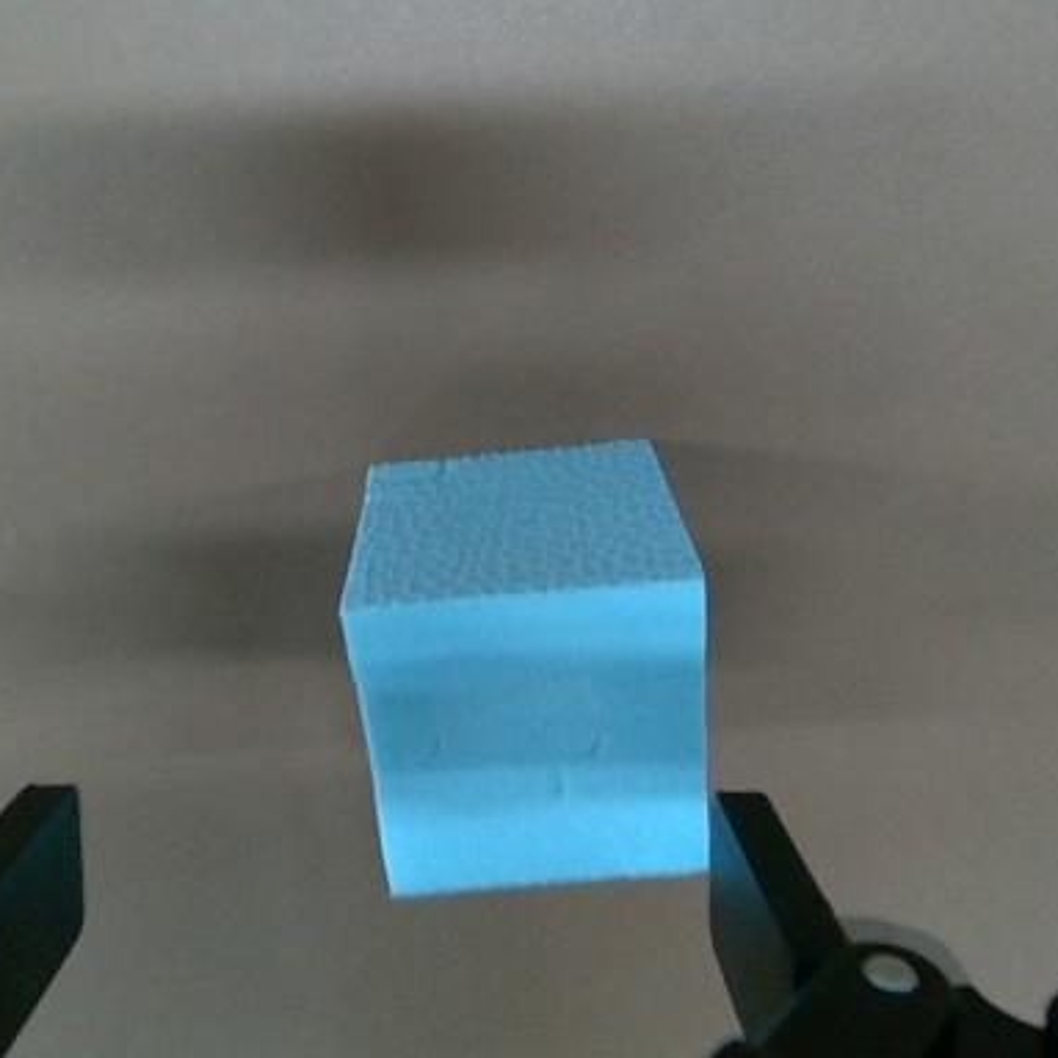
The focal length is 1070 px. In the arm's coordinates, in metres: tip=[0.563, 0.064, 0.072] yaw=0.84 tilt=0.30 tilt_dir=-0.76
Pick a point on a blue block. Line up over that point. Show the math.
Blue block: pixel (534, 667)
Going straight down, the gripper lands at: (406, 732)
Offset right in the picture ≈ 0.022 m
Offset up in the picture ≈ 0.013 m
Picture right, in the arm's axes = (cos(yaw), sin(yaw)) = (cos(0.84), sin(0.84)) = (0.667, 0.745)
Picture up, in the arm's axes = (-sin(yaw), cos(yaw)) = (-0.745, 0.667)
Move = offset right × picture right + offset up × picture up = 0.022 × (0.667, 0.745) + 0.013 × (-0.745, 0.667) = (0.005, 0.025) m
Target = tip + move = (0.563, 0.064) + (0.005, 0.025) = (0.568, 0.089) m
Length of the move = √(0.005² + 0.025²) = 0.025 m
Lined up already (within 0.02 m)? 0.025 ≥ 0.02, so no
